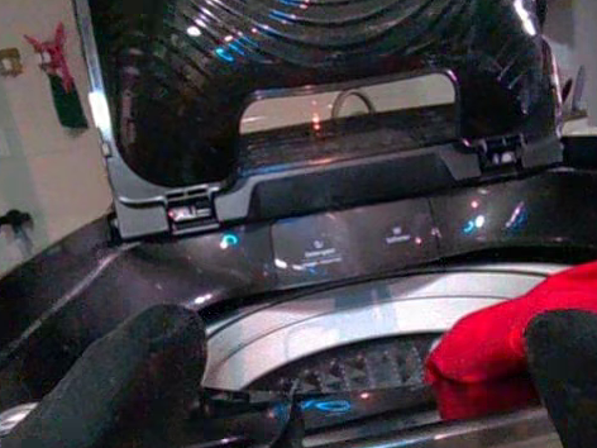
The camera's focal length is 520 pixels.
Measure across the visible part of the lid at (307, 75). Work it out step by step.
Real size ≈ 44.1 cm
Edge pixels: (91, 107), (543, 42)
Apparent size = sqrt((543 - 91)^2 + (107 - 42)^2) = 457 px
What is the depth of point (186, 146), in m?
0.463
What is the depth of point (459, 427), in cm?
14.6
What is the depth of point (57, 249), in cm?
34.3
